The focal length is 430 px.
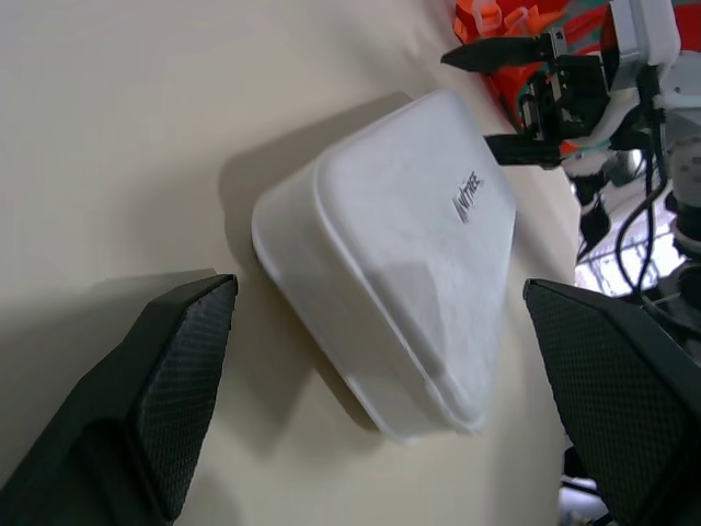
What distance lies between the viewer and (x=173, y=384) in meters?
0.067

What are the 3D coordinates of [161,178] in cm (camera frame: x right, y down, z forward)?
(-4.6, -2.1, 10.6)

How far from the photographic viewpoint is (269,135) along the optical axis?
5.71 inches

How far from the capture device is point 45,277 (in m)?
0.081

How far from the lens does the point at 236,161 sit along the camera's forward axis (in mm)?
127

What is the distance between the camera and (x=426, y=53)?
0.344 metres

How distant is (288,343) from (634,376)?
80 millimetres

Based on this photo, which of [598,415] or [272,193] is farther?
[272,193]

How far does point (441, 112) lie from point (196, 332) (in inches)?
6.10

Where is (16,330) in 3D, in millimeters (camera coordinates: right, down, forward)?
(-59, 12, 75)

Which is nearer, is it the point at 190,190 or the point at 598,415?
the point at 598,415

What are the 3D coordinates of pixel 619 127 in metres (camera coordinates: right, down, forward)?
(0.164, -0.083, 0.259)

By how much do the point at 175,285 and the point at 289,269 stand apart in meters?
0.027

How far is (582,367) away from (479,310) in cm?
5.1

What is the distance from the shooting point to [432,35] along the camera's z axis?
37.2 centimetres

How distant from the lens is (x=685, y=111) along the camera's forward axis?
0.261 meters

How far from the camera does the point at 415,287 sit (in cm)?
10.4

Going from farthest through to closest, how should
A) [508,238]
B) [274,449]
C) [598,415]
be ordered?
1. [508,238]
2. [274,449]
3. [598,415]

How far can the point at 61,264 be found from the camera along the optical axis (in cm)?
8.4

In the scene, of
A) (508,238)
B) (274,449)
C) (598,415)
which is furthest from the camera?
(508,238)

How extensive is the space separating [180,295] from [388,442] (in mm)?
88

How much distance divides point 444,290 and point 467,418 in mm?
32
